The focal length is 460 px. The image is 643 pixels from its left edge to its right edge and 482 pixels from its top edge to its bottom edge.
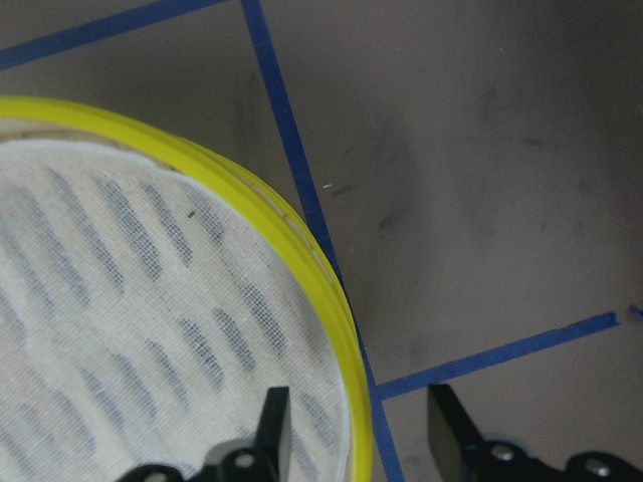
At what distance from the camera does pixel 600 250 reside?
0.889 feet

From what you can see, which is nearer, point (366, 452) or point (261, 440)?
point (261, 440)

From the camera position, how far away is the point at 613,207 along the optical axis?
0.880 ft

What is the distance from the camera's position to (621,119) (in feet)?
0.863

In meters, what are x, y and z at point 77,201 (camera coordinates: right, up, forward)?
(-0.091, 0.013, 0.169)

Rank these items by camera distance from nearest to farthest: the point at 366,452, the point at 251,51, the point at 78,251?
the point at 366,452 → the point at 78,251 → the point at 251,51

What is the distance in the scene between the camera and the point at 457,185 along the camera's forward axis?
263 millimetres

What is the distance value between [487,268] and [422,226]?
0.046 m

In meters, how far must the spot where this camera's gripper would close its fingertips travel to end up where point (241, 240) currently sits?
0.073

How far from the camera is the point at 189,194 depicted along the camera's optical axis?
16.6 centimetres

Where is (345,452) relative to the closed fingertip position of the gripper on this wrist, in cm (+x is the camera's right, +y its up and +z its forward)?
(-0.4, -2.3, 1.9)

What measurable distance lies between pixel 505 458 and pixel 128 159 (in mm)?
142

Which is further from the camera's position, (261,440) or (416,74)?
(416,74)

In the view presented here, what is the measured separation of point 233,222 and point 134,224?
0.124ft

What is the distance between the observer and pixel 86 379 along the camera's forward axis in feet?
0.584

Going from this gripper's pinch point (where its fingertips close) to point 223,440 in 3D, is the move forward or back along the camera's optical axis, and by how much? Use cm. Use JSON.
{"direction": "forward", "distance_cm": 2.2}

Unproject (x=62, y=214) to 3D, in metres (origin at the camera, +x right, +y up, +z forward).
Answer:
(-0.097, 0.009, 0.170)

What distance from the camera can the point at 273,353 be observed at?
0.180 m

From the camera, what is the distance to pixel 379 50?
25.2cm

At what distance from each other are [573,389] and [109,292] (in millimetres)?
263

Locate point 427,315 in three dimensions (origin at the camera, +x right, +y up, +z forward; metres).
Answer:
(0.058, -0.045, 0.270)

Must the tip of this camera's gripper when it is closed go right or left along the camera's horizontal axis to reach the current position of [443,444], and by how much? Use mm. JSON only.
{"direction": "right", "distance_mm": 23}

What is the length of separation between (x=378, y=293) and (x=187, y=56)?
6.57 inches

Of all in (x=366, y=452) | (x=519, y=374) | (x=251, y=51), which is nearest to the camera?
(x=366, y=452)

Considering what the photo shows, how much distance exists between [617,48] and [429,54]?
10.7cm

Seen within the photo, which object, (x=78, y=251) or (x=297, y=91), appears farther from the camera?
(x=297, y=91)

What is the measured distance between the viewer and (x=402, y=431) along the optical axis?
0.908 feet
